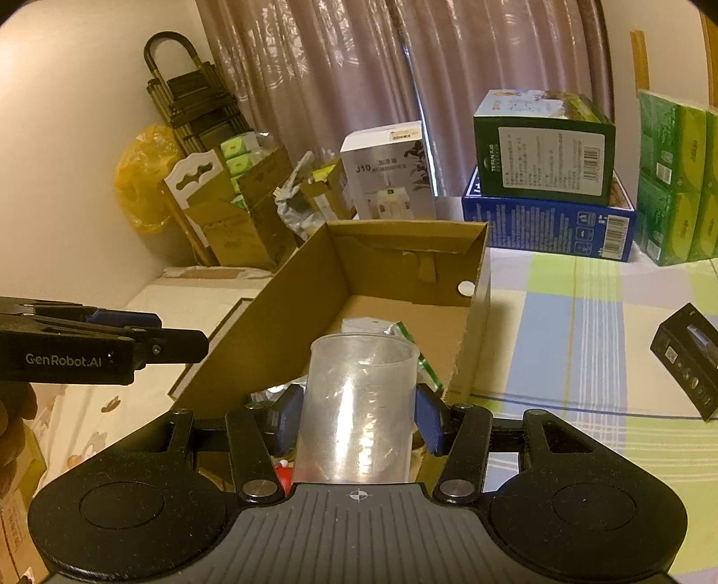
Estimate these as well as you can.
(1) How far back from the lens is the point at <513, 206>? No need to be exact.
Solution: approx. 445 mm
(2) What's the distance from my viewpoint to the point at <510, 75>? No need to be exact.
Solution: approx. 1026 mm
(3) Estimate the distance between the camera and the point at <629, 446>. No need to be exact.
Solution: approx. 232 mm
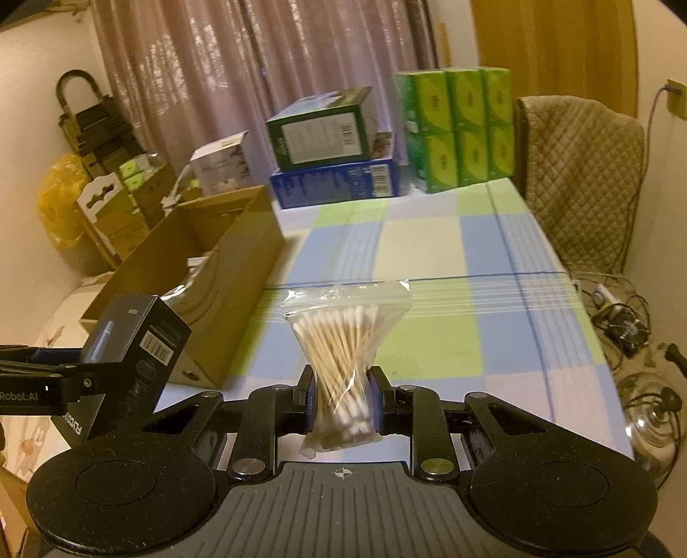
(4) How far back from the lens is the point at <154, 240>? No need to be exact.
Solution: approx. 527 mm
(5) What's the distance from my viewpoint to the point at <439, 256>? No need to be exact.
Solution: approx. 503 mm
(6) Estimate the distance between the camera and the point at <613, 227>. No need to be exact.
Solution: approx. 680 mm
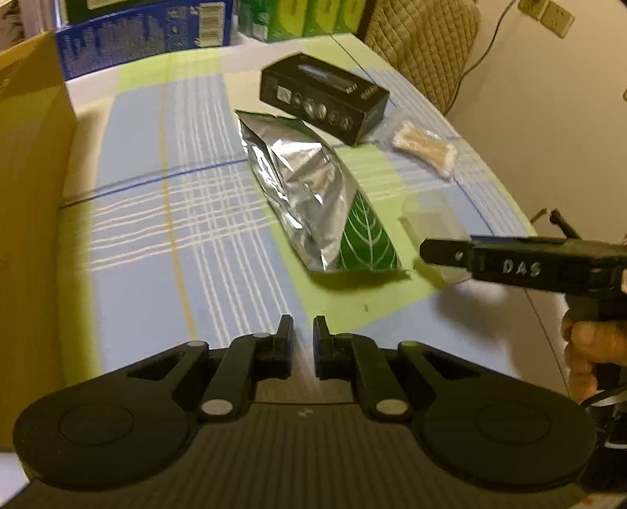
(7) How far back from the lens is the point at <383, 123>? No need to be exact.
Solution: approx. 320 mm
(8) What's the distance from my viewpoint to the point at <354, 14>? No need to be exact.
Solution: approx. 458 mm
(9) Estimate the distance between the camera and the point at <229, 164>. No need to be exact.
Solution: approx. 254 mm
